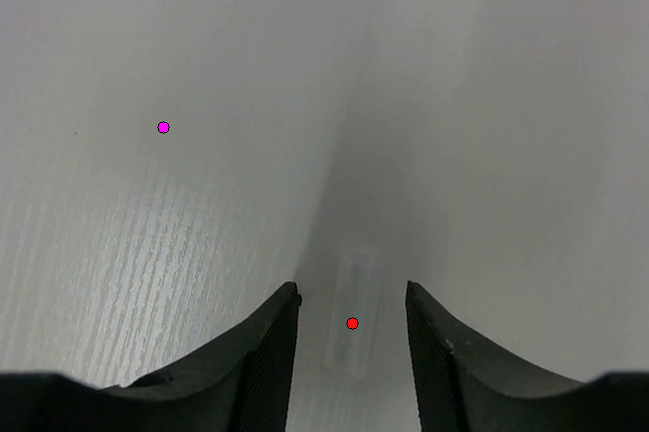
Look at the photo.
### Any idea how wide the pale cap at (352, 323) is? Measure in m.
0.015 meters

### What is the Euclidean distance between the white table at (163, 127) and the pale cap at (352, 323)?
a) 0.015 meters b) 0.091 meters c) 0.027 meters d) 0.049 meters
b) 0.091 meters

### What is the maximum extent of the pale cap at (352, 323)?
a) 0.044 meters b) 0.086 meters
a) 0.044 meters

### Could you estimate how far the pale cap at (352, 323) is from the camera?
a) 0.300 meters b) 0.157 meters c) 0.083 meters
b) 0.157 meters

